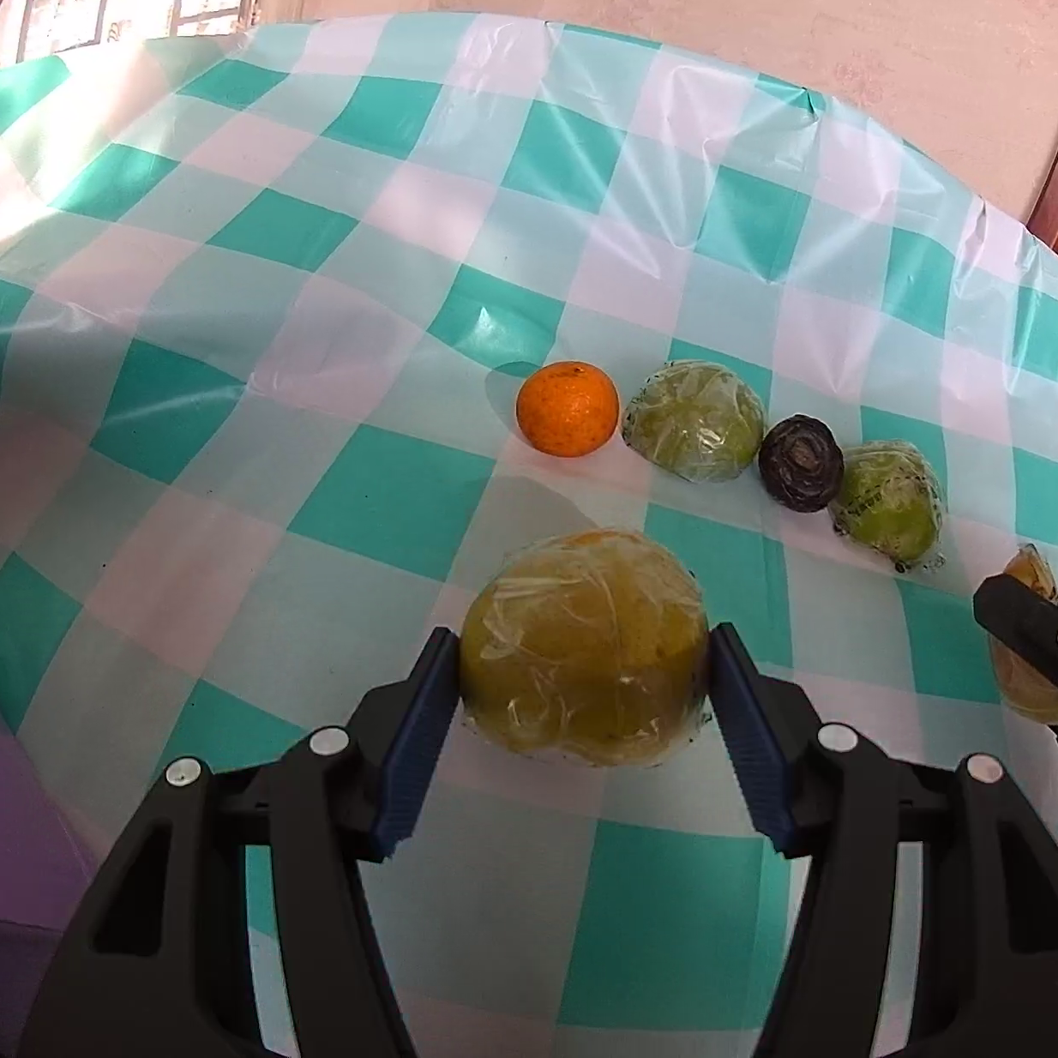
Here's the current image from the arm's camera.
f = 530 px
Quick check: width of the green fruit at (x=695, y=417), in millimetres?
I'd say 53 mm.
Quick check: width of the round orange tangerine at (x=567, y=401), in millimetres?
I'd say 37 mm.
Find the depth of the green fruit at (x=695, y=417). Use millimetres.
198 mm from the camera.
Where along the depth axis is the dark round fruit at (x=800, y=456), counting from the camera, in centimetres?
Its depth is about 20.4 cm.
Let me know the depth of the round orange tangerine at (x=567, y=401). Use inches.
7.3 in.
